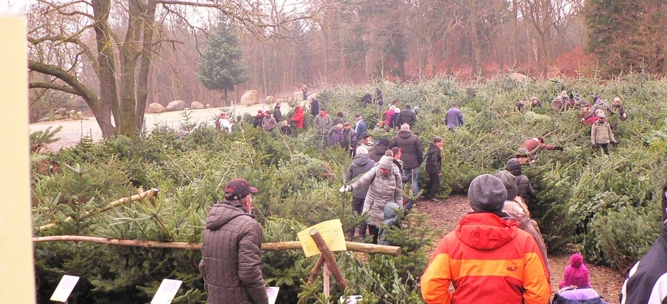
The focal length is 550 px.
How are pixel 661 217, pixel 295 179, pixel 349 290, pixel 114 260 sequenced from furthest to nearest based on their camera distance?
1. pixel 295 179
2. pixel 661 217
3. pixel 114 260
4. pixel 349 290

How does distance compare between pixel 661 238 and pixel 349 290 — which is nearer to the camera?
pixel 661 238

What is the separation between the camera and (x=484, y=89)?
82.2ft

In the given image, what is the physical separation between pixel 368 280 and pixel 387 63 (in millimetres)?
46533

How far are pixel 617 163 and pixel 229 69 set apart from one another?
1463 inches

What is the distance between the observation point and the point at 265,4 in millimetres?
16500

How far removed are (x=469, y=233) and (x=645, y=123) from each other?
14097 millimetres

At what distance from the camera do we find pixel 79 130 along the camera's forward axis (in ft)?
96.5

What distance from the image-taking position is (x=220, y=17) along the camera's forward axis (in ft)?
52.4

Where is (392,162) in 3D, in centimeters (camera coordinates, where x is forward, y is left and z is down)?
(773, -84, 15)

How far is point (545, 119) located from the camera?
15273 millimetres

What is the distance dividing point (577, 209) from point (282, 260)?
4.74 m

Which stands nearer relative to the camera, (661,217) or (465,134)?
(661,217)

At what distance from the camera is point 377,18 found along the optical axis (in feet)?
153

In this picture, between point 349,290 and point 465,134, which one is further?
point 465,134

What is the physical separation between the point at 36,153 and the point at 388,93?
51.2ft

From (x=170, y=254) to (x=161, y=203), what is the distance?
1.57 ft

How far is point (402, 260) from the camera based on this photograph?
473cm

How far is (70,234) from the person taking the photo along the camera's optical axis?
5484mm

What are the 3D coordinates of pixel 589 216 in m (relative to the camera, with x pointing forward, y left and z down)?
(7.66, -3.60, 0.90)

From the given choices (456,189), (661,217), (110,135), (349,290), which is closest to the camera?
(349,290)

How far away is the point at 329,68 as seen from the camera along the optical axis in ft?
176

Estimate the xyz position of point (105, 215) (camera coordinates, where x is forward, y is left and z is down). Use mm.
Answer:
(5867, 2456, 680)
